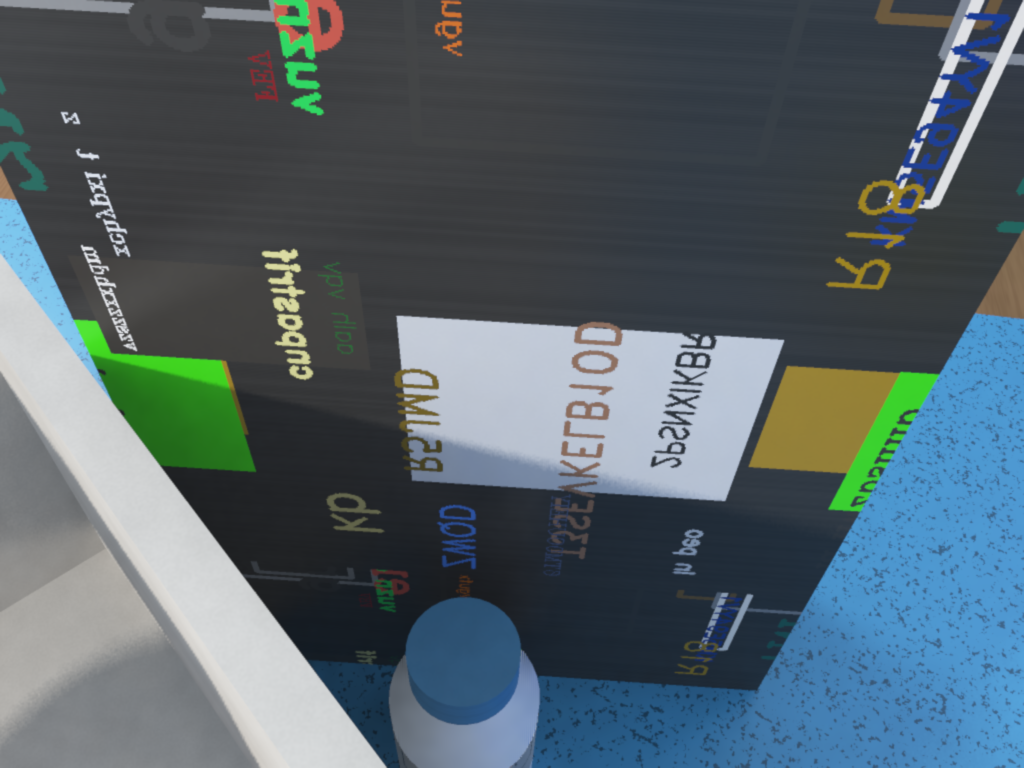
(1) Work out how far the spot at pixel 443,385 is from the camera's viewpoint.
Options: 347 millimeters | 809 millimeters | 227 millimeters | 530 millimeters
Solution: 227 millimeters
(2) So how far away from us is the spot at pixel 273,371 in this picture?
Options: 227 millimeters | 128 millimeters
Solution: 227 millimeters
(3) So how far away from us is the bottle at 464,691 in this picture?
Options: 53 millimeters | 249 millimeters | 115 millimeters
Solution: 249 millimeters
